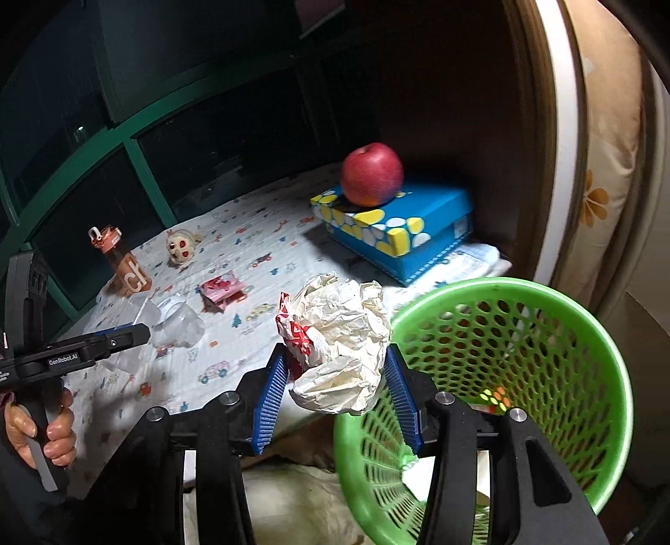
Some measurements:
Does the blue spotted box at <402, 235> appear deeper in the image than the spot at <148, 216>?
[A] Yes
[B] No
[B]
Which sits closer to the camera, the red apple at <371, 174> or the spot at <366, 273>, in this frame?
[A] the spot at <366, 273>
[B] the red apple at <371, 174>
[B]
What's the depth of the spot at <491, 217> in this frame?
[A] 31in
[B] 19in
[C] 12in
[C]
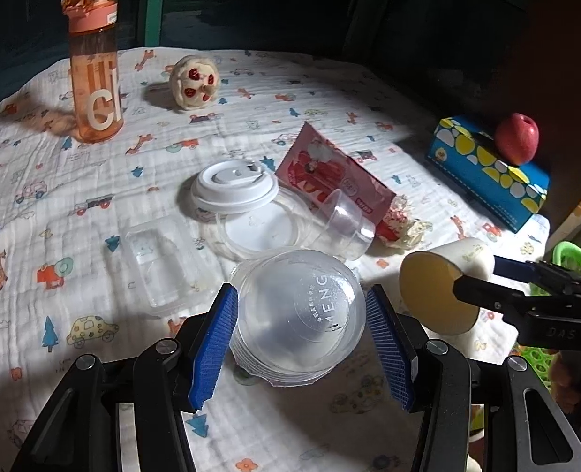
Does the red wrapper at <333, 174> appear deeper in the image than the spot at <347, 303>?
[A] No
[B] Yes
[B]
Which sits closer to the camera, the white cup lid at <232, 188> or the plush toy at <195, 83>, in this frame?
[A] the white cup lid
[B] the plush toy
[A]
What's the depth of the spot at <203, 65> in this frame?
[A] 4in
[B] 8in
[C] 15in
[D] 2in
[C]
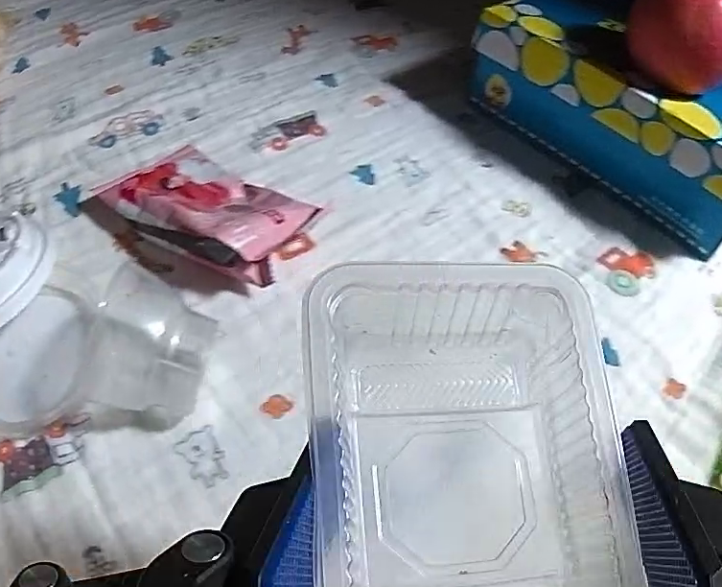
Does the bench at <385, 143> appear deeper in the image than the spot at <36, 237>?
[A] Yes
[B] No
[A]
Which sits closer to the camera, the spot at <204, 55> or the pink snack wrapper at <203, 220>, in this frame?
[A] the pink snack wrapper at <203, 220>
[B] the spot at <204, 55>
[A]
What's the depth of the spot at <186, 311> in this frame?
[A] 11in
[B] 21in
[A]
